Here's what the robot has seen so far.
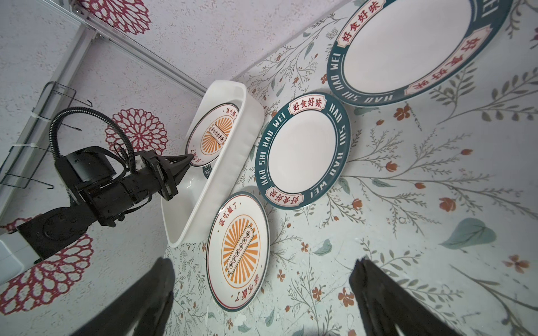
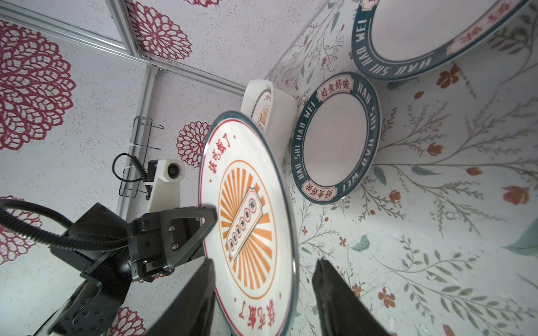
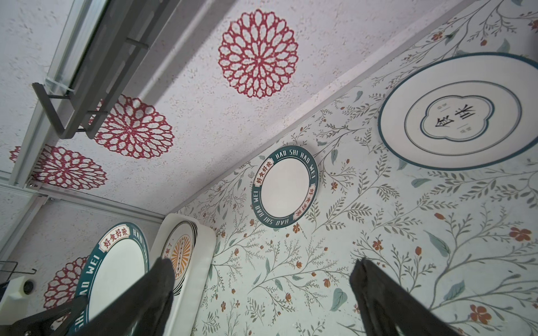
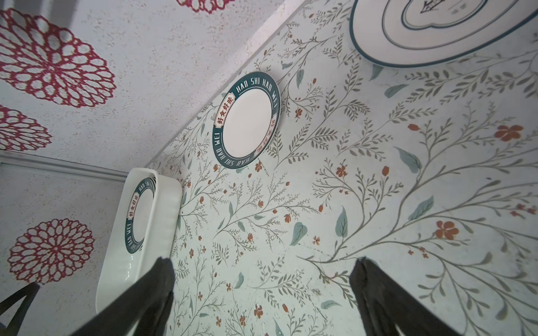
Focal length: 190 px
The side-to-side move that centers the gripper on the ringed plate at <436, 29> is 0.18 metres right.
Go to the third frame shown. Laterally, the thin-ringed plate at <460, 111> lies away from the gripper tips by 0.28 metres right.
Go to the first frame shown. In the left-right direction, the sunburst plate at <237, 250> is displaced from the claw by 0.05 metres left.
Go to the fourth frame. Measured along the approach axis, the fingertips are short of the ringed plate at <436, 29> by 0.17 metres.
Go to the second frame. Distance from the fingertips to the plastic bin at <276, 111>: 0.30 metres.
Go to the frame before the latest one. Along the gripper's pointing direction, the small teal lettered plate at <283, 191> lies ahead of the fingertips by 0.29 metres.
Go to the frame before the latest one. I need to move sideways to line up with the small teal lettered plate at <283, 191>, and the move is 0.04 metres right.
